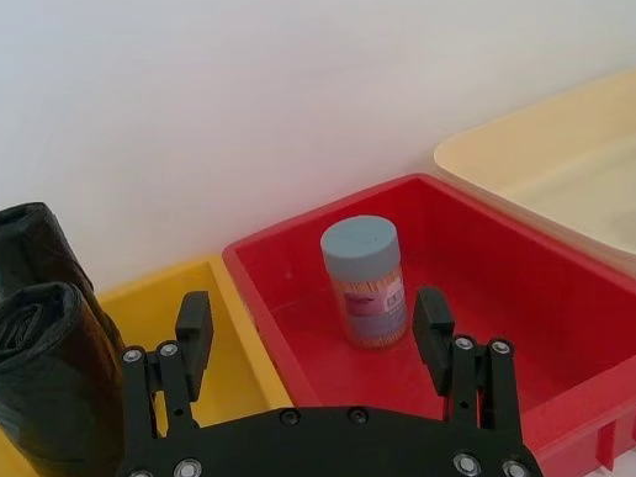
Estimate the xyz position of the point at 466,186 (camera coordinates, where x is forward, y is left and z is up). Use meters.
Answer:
(0.393, -0.119, 0.041)

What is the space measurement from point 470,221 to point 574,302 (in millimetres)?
101

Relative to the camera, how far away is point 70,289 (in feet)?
0.565

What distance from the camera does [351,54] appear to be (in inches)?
15.35

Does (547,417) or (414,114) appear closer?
(547,417)

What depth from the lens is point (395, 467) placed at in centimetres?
10.4

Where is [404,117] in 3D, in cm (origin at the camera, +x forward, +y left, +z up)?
(43.7, -7.7, 10.8)

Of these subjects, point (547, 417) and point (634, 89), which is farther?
point (634, 89)

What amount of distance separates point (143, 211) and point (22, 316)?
21.3cm

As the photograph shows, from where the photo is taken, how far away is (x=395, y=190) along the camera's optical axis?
0.419m

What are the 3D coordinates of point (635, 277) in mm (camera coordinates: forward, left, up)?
(273, -176, -22)

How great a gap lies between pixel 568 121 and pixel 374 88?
0.219 m

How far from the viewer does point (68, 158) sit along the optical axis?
336 millimetres

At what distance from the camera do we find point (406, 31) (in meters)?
0.403

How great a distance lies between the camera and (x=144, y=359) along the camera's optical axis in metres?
0.144

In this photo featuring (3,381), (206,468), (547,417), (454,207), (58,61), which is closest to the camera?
(206,468)

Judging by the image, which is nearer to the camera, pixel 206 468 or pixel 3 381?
pixel 206 468

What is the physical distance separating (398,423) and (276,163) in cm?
30.9

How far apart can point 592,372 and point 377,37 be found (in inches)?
11.28

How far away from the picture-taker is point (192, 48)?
0.337 m

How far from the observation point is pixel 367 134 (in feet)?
1.400

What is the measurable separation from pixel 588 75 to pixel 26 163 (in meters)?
0.520

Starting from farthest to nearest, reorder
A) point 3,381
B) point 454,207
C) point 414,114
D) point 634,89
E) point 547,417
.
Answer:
point 634,89 → point 414,114 → point 454,207 → point 547,417 → point 3,381
